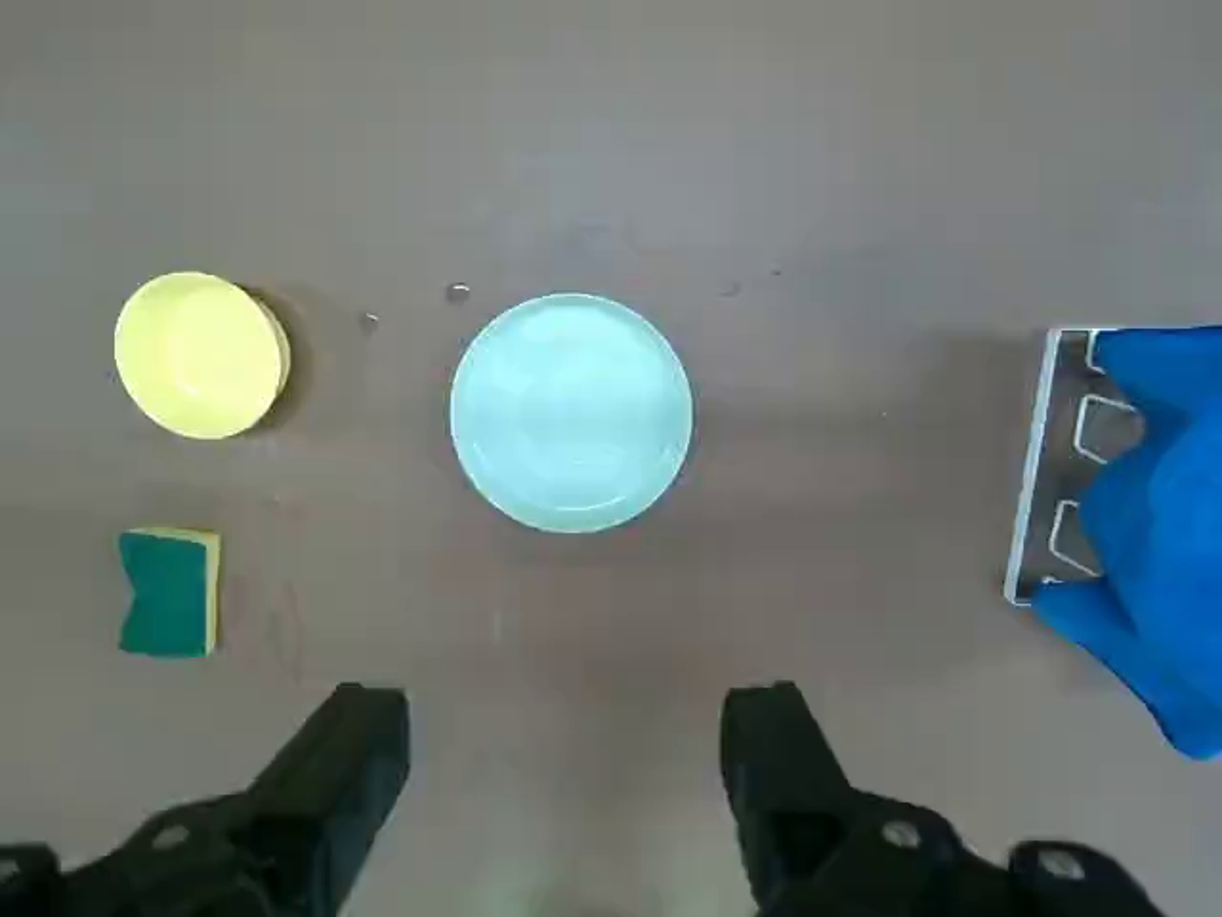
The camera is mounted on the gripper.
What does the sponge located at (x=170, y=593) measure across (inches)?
3 inches.
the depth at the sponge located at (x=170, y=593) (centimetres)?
60 centimetres.
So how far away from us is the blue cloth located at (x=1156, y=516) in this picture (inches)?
18 inches.
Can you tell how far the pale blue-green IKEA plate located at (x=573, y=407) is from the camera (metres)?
0.58 metres.
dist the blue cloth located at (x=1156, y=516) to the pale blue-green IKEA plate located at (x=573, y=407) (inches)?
15 inches.
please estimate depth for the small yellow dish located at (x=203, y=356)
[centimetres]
56 centimetres.
